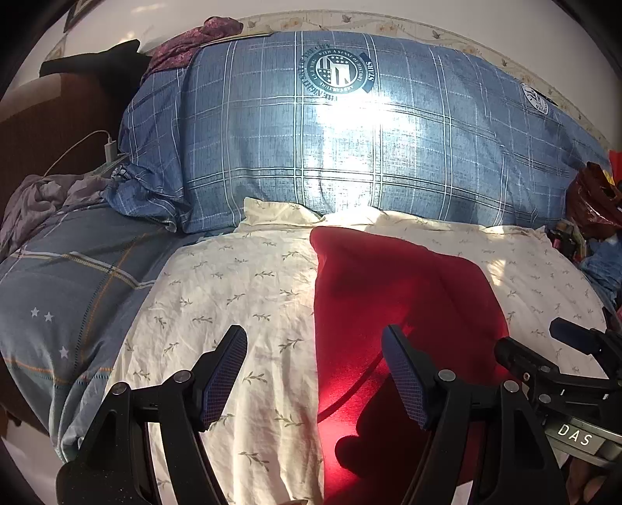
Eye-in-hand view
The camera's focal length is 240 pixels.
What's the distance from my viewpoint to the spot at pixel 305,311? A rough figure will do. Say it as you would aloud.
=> Ten inches
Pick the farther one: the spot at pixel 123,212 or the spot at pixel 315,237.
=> The spot at pixel 123,212
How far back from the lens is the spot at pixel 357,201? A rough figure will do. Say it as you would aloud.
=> Eighteen inches
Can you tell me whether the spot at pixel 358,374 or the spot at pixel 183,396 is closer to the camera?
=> The spot at pixel 183,396
